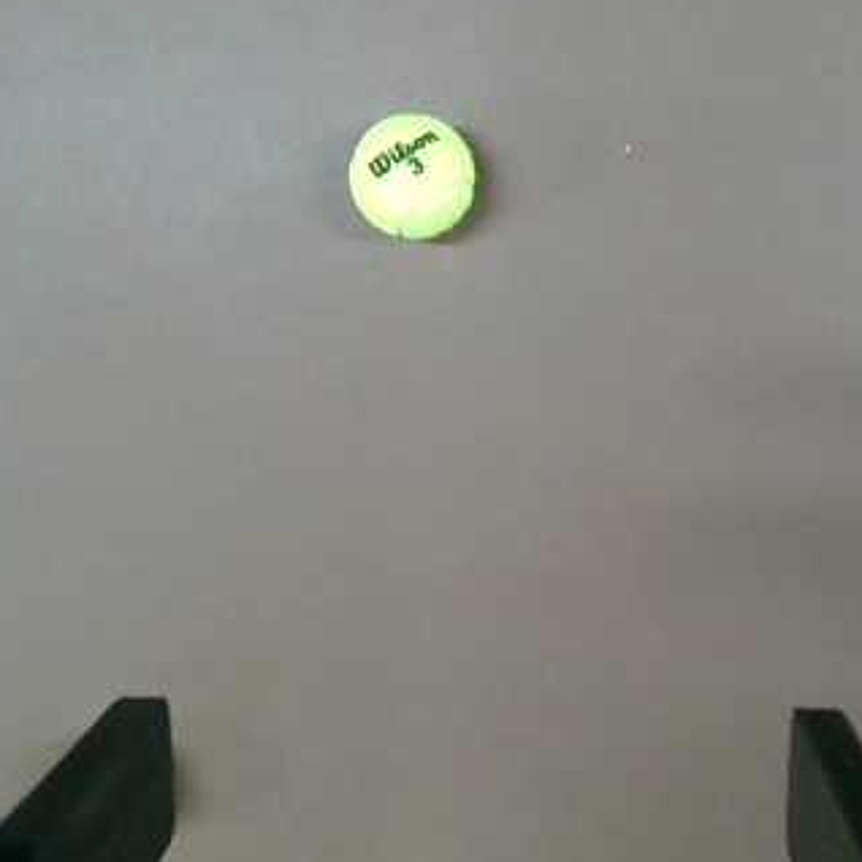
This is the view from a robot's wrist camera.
- What's the camera's distance to the ball?
a: 272.1 cm
b: 56.0 cm
c: 160.7 cm
d: 94.9 cm
- b
- would the ball be more than 5 cm across
a: No
b: Yes
- b
